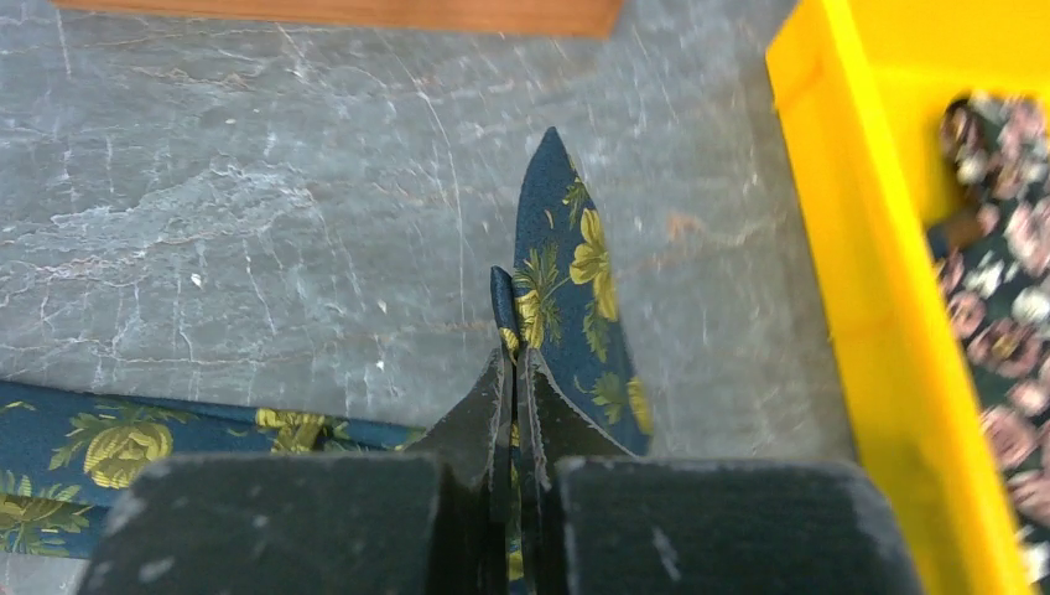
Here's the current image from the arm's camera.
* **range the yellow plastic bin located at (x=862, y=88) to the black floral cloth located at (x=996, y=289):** 0.109 m
